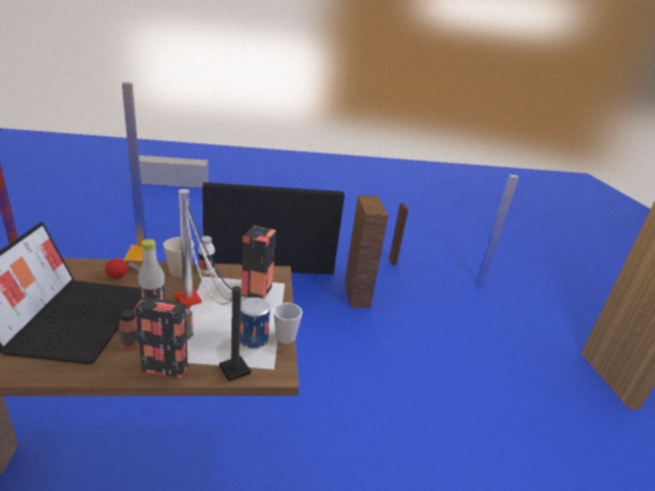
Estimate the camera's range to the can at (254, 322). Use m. Approx. 1.10 m
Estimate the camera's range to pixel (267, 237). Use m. Approx. 1.25 m
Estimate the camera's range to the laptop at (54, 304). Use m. Approx. 1.19 m
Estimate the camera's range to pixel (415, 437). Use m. Approx. 2.03 m
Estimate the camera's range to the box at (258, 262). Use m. Approx. 1.27 m
